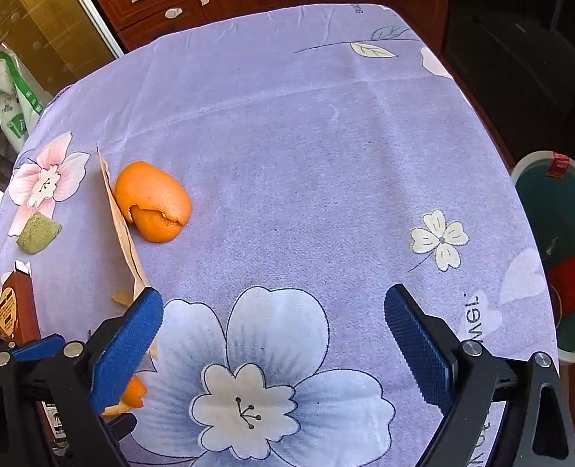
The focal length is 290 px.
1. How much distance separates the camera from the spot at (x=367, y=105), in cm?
It's 21.9 cm away.
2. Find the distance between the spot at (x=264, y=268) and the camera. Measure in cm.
Approximately 18.0 cm.
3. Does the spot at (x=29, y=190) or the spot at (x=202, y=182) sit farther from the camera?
The spot at (x=29, y=190) sits farther back.
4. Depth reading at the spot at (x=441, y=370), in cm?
About 6.8 cm from the camera.
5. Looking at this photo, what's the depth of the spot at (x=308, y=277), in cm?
It's about 17.3 cm away.
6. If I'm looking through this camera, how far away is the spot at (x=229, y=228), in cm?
I'd say 19.4 cm.
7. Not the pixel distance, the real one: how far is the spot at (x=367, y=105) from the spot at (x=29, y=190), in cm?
41.5 cm
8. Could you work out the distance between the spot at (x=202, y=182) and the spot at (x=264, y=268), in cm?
Somewhere around 8.7 cm.
